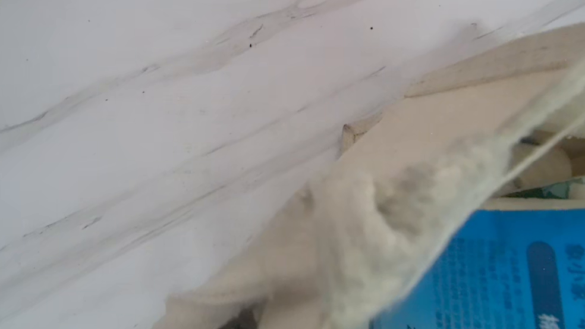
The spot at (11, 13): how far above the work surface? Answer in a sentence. Relative to the work surface, the height of the spot at (11, 13) is 0.000 m.
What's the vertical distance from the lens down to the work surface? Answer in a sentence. The lens's height over the work surface is 0.344 m.
